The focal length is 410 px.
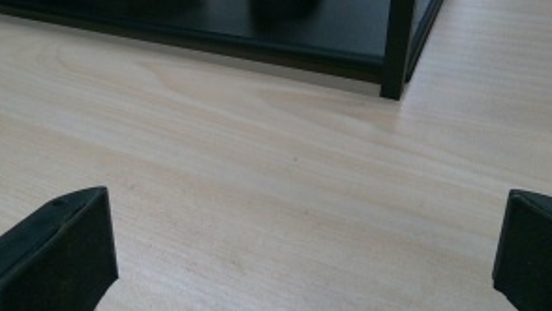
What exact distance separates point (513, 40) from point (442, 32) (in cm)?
3.9

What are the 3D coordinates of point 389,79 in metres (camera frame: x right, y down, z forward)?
(0.055, -0.037, 0.203)

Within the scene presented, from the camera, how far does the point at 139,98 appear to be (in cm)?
22.8

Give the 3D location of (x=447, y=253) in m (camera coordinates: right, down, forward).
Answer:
(0.062, 0.036, 0.147)

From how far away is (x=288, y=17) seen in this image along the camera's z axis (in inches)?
10.30

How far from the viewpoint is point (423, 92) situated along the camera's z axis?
0.21m

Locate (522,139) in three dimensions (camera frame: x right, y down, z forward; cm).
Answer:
(10.9, -0.7, 18.3)

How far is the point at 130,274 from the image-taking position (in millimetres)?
149

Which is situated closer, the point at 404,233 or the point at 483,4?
the point at 404,233

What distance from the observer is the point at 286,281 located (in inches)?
5.63

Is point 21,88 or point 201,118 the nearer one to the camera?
point 201,118

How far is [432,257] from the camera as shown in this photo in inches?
5.74

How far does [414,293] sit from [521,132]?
99 mm

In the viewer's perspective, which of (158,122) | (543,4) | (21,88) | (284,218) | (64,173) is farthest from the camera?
(543,4)

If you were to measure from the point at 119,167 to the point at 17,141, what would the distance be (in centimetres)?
6.7

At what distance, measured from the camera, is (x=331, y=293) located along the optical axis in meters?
0.14

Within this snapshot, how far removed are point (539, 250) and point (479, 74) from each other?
0.524 feet

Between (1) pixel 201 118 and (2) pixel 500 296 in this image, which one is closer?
(2) pixel 500 296

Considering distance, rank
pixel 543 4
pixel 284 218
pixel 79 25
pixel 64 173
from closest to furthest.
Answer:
pixel 284 218 < pixel 64 173 < pixel 543 4 < pixel 79 25

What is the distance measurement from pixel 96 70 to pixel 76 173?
0.296 feet

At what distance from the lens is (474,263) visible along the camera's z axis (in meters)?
0.14

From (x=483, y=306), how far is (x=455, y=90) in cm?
11.5

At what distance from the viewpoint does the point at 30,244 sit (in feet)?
0.21
